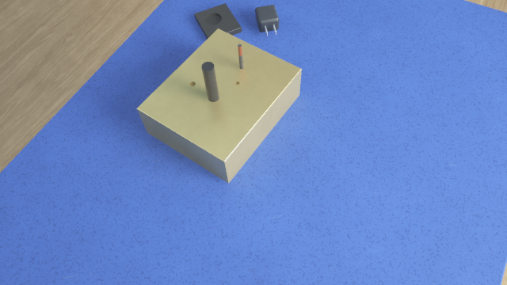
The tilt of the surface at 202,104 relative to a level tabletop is 0°.
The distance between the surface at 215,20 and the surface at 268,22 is 0.08 m.
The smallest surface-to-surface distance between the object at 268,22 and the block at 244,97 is 0.06 m.
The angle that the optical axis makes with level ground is 58°.
